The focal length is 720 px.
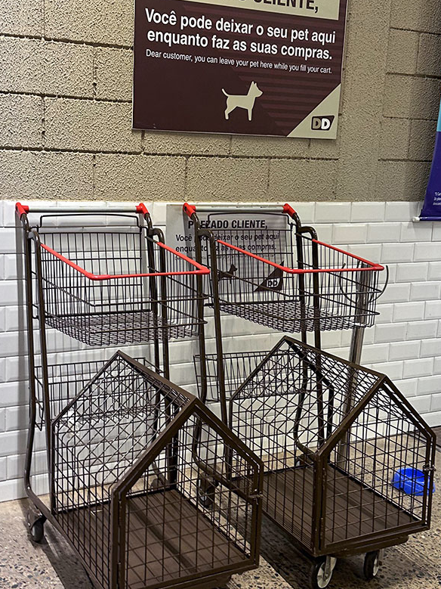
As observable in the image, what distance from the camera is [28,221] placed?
2.69m

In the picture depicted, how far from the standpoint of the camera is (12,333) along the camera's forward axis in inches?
111

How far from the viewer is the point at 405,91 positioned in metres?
3.49

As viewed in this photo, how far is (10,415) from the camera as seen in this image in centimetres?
287

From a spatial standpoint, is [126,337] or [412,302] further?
[412,302]

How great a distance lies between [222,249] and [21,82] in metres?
1.07

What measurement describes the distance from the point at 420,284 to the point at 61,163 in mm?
1952

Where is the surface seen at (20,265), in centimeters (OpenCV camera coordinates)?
(-78, -11, 280)

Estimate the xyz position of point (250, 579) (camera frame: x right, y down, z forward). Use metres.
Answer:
(0.10, 1.00, 2.49)

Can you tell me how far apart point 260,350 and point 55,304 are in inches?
40.9

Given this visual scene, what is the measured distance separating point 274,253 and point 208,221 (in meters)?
0.39

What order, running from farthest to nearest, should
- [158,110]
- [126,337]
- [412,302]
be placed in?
[412,302]
[158,110]
[126,337]

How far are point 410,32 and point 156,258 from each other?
5.41 feet

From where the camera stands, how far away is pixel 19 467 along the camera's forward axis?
2.91 meters

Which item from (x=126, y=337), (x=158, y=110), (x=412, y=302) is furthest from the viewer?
(x=412, y=302)

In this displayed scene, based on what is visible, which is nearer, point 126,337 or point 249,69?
point 126,337

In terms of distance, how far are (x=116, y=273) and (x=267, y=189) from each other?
2.63 feet

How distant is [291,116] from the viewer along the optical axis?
322 centimetres

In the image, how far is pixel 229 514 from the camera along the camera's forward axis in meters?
2.16

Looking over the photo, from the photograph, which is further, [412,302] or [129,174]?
[412,302]

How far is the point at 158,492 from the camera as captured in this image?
267cm

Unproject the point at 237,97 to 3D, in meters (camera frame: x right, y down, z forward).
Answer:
(0.07, -0.84, 3.07)

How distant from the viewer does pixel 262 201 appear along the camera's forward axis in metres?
3.26
